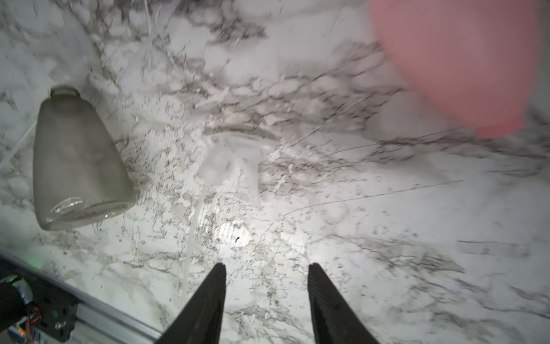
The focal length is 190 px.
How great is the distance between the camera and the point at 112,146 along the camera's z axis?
0.24 metres

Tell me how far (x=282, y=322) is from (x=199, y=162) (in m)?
0.21

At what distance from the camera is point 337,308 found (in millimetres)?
65

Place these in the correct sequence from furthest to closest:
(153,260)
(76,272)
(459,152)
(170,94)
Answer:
1. (76,272)
2. (153,260)
3. (170,94)
4. (459,152)

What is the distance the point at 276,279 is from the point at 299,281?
0.03 metres

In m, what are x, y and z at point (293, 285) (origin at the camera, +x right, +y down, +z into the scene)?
(0.030, 0.132, 0.229)

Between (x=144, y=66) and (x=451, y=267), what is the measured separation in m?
0.41

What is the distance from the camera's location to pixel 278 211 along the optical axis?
227 mm

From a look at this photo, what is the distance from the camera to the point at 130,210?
266 millimetres

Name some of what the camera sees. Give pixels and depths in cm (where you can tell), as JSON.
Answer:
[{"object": "translucent white spray nozzle", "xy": [229, 158], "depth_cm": 23.4}, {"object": "pink bottle", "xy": [458, 59]}]

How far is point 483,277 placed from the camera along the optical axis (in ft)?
0.63

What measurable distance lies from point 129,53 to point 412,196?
37.5 cm

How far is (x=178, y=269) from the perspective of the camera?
0.846 ft

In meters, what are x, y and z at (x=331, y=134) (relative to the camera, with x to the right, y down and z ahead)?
(0.070, -0.034, 0.211)

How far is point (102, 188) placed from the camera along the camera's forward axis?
8.22 inches

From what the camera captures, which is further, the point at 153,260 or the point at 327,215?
the point at 153,260

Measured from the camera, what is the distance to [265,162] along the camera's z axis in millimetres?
227

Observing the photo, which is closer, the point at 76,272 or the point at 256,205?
the point at 256,205
